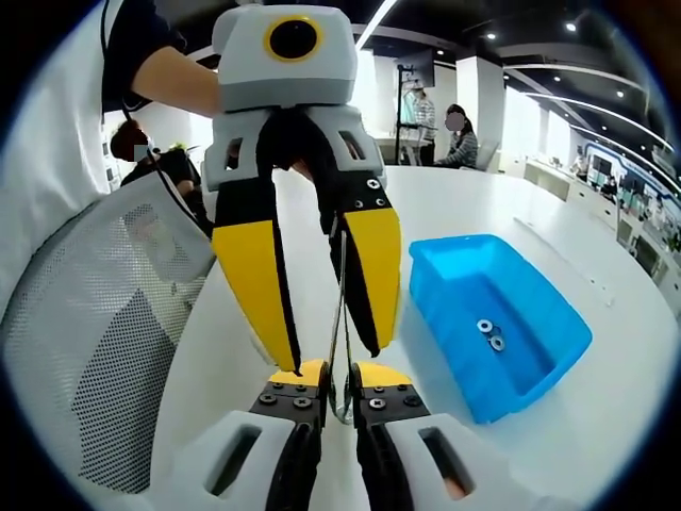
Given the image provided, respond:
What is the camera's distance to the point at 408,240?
0.307 meters

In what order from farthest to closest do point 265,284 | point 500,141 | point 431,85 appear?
point 500,141 > point 431,85 > point 265,284

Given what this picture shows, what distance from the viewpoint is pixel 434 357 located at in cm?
15.7

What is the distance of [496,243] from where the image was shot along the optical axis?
0.209 m

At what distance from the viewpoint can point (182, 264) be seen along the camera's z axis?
9.46 inches

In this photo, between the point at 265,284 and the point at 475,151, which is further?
the point at 475,151

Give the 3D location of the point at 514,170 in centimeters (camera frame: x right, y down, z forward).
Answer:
(230.8, -120.5, 218.5)

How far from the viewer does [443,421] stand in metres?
0.052

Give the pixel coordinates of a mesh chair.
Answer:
(117, 351)

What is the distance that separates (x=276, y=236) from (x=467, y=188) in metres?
0.621

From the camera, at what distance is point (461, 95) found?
2.831 metres

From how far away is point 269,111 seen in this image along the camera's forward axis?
0.097m

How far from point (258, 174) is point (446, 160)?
2.224 m

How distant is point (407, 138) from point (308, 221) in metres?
1.989

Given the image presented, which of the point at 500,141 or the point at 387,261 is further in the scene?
the point at 500,141

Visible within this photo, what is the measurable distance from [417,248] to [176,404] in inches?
9.56

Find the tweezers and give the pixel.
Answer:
[341, 310]

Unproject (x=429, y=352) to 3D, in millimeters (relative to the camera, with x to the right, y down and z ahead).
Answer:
(70, 74, 161)

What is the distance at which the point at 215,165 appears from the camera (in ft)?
0.254
